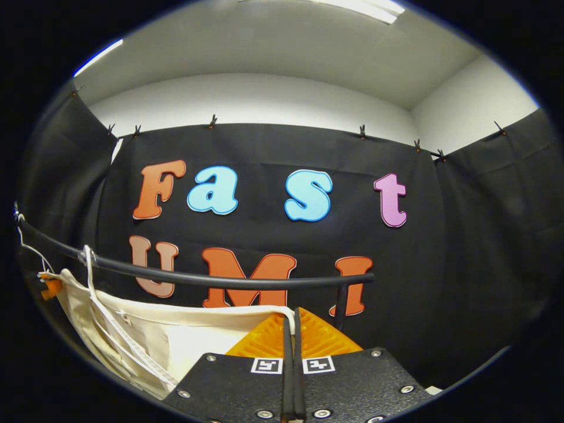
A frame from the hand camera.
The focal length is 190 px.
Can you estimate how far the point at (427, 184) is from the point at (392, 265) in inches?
22.7

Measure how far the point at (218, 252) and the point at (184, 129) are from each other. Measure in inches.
33.4

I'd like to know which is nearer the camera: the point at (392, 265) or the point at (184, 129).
point at (392, 265)

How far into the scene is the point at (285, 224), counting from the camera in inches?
30.0

